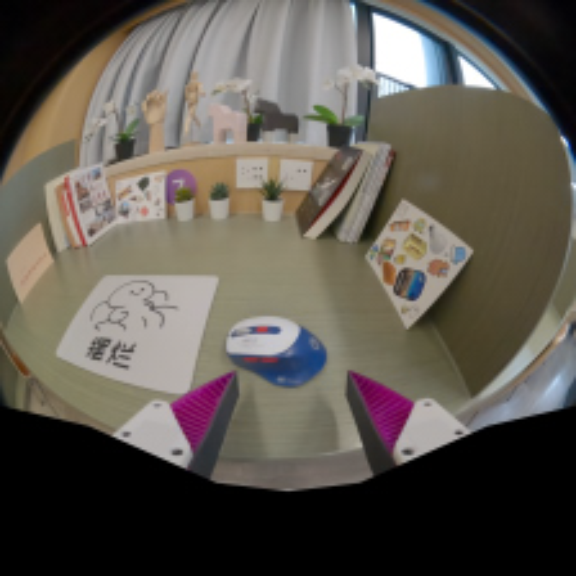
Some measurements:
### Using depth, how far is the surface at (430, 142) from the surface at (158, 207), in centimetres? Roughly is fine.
71cm

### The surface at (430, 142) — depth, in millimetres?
256mm

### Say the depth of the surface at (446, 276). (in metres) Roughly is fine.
0.25m

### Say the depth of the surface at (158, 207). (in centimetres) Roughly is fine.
57cm

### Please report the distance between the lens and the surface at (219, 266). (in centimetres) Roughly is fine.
39cm

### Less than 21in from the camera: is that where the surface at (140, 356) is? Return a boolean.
True

